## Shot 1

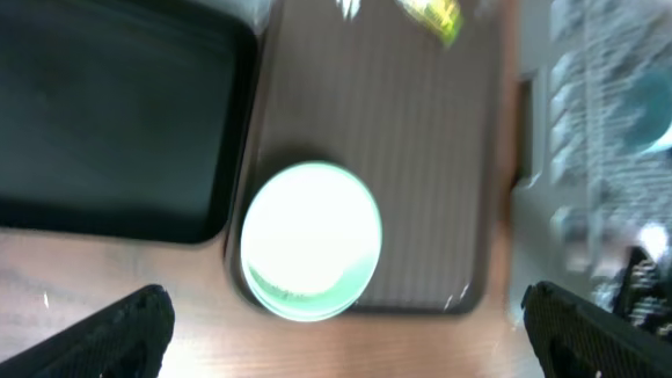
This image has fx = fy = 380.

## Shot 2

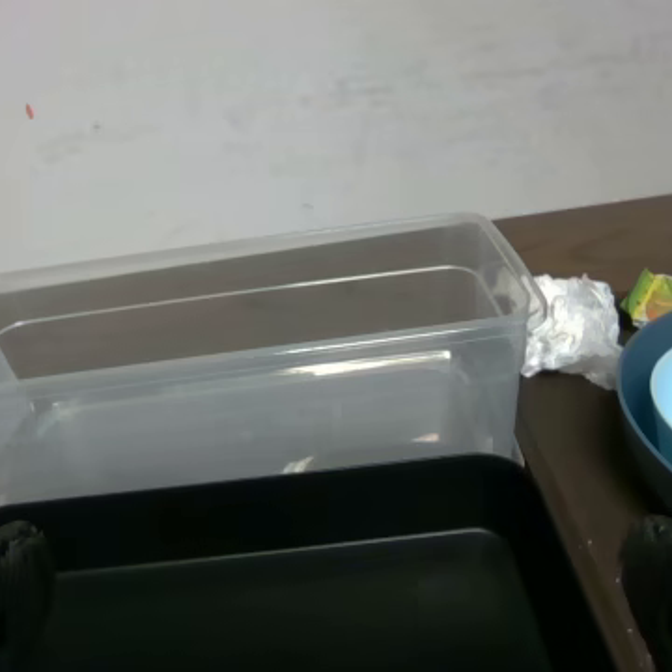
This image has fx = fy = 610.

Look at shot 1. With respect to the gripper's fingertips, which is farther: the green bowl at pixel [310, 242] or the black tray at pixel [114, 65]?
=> black tray
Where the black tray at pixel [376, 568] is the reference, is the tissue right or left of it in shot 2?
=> right
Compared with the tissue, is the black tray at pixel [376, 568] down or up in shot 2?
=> down
